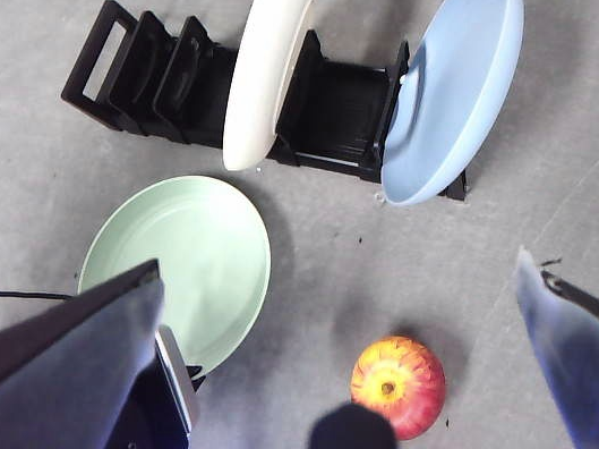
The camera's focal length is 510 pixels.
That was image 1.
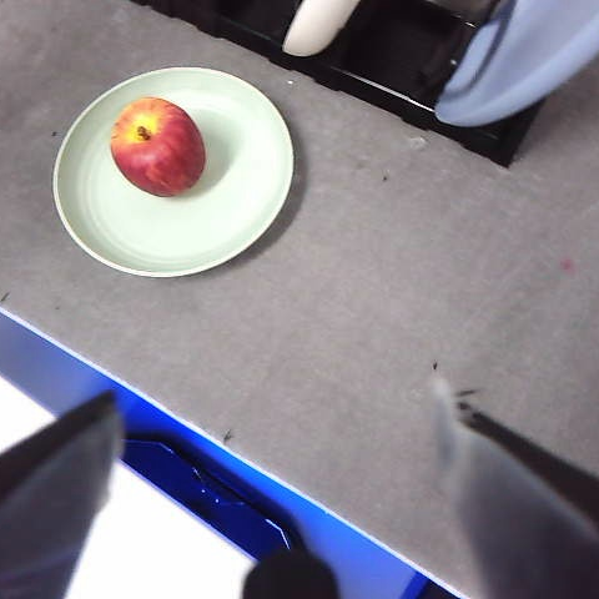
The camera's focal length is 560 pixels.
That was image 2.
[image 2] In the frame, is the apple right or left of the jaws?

left

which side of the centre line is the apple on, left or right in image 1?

right

